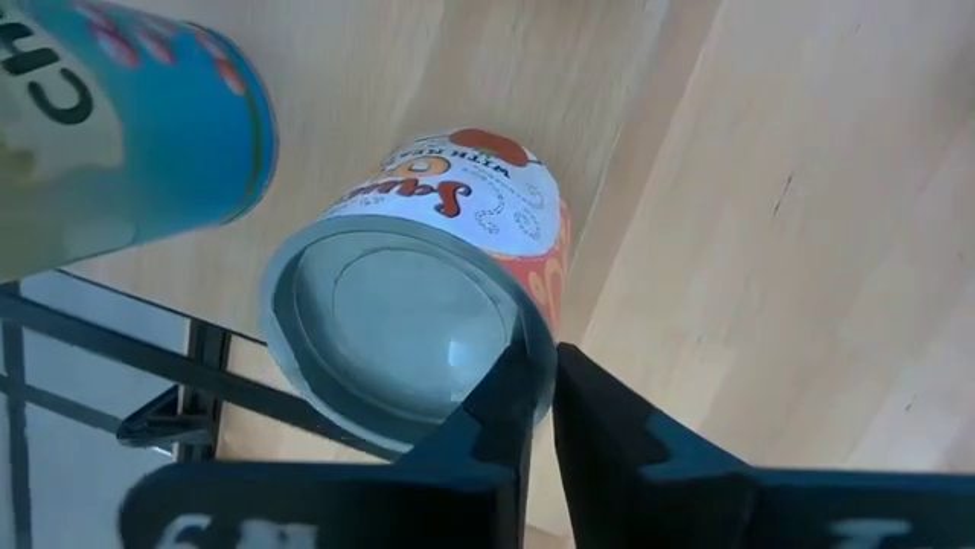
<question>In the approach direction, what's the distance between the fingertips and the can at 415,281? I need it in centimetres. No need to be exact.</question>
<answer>1cm</answer>
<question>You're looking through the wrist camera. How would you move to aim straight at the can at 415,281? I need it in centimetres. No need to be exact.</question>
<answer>left by 3cm, up by 2cm</answer>
